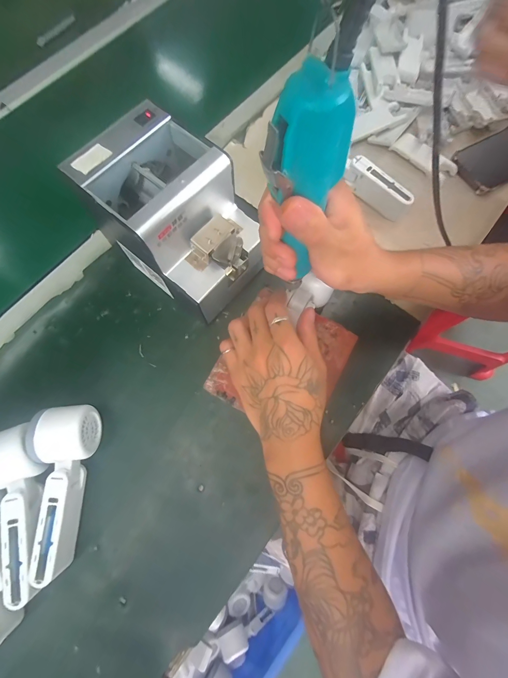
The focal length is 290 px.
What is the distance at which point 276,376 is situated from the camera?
0.28m

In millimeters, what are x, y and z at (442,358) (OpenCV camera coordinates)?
(654, 69, 1020)

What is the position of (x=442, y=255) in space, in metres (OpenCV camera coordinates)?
(0.185, -0.081, 0.288)

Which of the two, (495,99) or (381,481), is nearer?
(381,481)

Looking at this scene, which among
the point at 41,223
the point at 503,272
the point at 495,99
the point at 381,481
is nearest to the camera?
the point at 503,272

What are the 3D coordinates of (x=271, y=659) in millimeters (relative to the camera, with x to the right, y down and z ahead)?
(38, 706, 649)

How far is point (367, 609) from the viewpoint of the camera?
9.77 inches

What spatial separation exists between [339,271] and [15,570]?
1.343 ft

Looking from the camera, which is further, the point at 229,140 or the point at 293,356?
the point at 229,140

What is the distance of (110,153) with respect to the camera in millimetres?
293

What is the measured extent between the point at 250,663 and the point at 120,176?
1000 mm

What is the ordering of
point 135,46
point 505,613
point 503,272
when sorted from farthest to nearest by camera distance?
point 135,46
point 503,272
point 505,613

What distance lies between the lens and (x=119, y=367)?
1.247 feet

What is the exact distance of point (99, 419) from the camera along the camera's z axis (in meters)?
0.34

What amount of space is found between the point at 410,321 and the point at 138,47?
2.892 ft

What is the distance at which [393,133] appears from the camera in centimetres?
47.2

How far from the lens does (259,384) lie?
28.4cm

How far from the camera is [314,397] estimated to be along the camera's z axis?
0.28m

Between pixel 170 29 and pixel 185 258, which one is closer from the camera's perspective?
pixel 185 258

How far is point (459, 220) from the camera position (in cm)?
44.6

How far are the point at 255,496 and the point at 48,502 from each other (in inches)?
8.40

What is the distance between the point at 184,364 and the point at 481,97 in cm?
64.9

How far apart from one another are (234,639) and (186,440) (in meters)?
0.61
